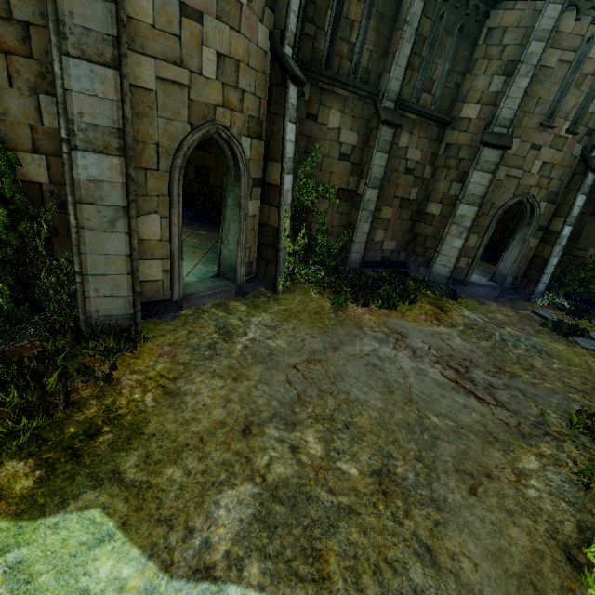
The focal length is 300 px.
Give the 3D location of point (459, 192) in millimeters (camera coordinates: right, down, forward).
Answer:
(6373, -4109, 11688)

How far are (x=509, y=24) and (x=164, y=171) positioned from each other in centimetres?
1221

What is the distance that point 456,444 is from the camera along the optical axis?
491 cm

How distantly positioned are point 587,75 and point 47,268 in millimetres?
16251

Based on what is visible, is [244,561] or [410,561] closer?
[244,561]

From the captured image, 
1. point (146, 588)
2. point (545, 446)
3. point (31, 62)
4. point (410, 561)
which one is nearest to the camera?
point (146, 588)

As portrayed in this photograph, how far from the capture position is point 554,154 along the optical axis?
35.6ft

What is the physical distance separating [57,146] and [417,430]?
763 cm

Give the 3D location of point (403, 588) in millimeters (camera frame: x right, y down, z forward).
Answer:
(1044, 2874, 2943)

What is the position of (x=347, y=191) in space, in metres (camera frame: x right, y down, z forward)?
(1.76, -3.74, 10.55)

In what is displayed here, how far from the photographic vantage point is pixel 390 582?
9.74 feet

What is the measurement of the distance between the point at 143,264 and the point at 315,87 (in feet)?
23.1

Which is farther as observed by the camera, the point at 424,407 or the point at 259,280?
the point at 259,280

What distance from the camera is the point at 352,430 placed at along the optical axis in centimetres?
479

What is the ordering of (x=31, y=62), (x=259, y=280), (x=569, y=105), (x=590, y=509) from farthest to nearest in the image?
(x=569, y=105)
(x=259, y=280)
(x=31, y=62)
(x=590, y=509)

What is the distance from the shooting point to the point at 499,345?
844 centimetres

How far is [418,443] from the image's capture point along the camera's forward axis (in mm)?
4812

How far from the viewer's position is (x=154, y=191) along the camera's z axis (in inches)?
227

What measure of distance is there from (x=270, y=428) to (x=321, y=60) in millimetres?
9608

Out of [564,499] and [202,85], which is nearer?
[564,499]

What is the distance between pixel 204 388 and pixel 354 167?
8763 mm

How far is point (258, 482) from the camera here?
377 cm

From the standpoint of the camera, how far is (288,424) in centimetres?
466
